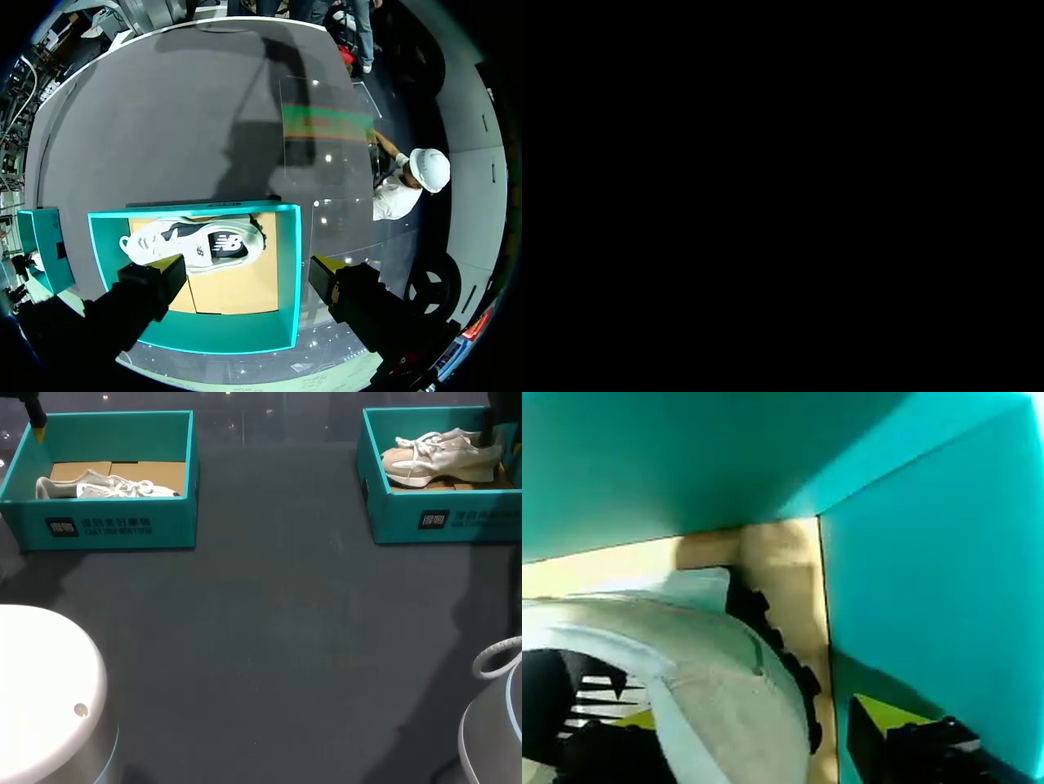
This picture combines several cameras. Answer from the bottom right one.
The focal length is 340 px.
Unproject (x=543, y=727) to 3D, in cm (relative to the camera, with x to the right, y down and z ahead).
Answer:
(-9.0, 5.4, 9.5)

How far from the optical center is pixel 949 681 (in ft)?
0.265

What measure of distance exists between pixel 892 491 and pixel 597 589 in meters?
0.138

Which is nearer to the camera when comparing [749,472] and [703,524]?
[749,472]

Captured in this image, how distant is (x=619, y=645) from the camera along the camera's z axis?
7.3 centimetres

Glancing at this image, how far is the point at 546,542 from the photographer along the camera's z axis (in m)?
0.108

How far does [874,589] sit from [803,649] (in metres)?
0.065

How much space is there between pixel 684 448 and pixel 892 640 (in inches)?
3.49

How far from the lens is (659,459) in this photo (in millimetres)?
62

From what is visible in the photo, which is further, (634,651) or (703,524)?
(703,524)

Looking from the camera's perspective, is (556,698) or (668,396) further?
(556,698)

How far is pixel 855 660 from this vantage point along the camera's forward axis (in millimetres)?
143

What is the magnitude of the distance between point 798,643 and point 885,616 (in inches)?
2.61

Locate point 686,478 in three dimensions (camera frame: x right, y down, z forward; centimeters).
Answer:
(-2.3, -2.6, 7.6)

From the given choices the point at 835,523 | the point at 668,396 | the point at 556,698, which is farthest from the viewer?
the point at 835,523

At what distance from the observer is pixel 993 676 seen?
64 millimetres

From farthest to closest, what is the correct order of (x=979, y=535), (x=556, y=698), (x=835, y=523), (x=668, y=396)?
1. (x=835, y=523)
2. (x=556, y=698)
3. (x=979, y=535)
4. (x=668, y=396)

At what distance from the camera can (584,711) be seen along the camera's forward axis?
11.1cm

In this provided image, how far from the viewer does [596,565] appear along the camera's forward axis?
0.481 ft

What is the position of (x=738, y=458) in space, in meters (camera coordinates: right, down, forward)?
(-0.010, -0.028, 0.069)

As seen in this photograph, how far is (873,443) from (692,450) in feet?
0.131

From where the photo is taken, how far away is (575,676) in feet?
0.363

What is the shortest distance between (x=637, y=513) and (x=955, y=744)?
0.368 ft
